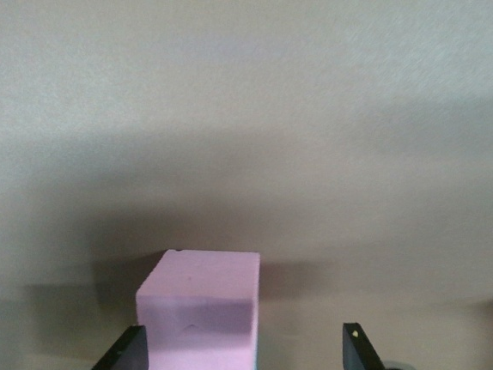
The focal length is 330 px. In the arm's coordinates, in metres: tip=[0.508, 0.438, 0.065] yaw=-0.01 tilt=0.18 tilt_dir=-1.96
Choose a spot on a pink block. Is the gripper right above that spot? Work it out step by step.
Pink block: at (198, 298)
Going straight down, the gripper lands at: (247, 320)
Error right in the picture ≈ -0.024 m
Error up in the picture ≈ 0.013 m
Picture right, in the arm's axes = (cos(yaw), sin(yaw)) = (cos(-0.01), sin(-0.01)) = (1.000, -0.010)
Picture up, in the arm's axes = (-sin(yaw), cos(yaw)) = (0.010, 1.000)
Move = error right × picture right + error up × picture up = -0.024 × (1.000, -0.010) + 0.013 × (0.010, 1.000) = (-0.024, 0.013) m
Target = tip + move = (0.508, 0.438) + (-0.024, 0.013) = (0.484, 0.451) m
Distance to move = √((-0.024)² + 0.013²) = 0.027 m
Lined up (within 0.02 m)? 0.027 ≥ 0.02, so no
